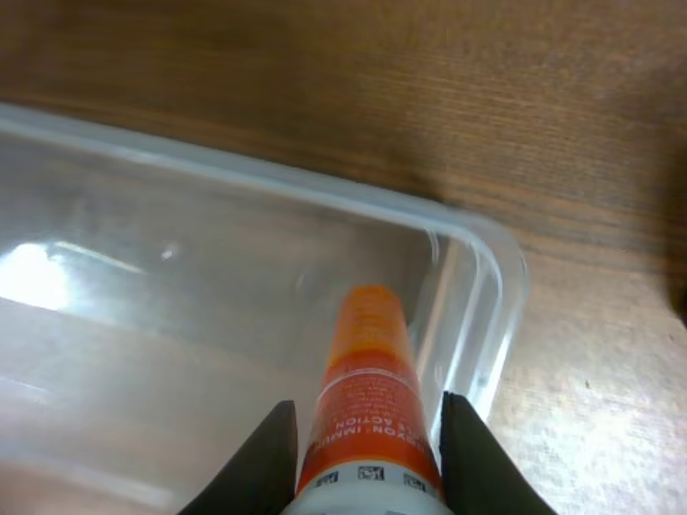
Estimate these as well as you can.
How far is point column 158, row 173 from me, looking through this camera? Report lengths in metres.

about 0.252 m

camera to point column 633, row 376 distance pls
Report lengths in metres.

about 0.238 m

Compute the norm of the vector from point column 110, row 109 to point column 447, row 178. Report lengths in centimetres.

about 18.1 cm

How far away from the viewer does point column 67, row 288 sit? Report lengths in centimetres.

about 28.0 cm

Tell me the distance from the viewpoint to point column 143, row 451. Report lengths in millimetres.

about 302 mm

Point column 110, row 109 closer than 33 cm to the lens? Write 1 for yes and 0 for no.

1

